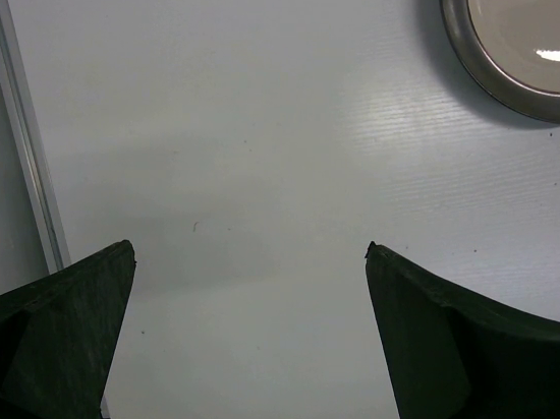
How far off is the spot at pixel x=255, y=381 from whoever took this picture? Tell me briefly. About 40.5 centimetres.
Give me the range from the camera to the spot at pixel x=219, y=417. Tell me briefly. Close to 41.4 centimetres.
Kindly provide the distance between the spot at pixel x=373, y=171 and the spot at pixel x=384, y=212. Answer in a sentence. The distance is about 3.9 centimetres.
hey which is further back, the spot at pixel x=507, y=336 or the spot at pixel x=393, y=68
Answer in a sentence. The spot at pixel x=393, y=68 lies farther out.
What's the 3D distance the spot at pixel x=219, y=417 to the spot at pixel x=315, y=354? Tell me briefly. 12.3 centimetres
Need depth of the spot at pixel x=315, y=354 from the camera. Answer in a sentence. That's 39.8 centimetres.
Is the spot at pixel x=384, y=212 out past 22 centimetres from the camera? yes
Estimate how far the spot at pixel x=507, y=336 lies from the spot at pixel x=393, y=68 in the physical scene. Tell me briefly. approx 32.2 centimetres
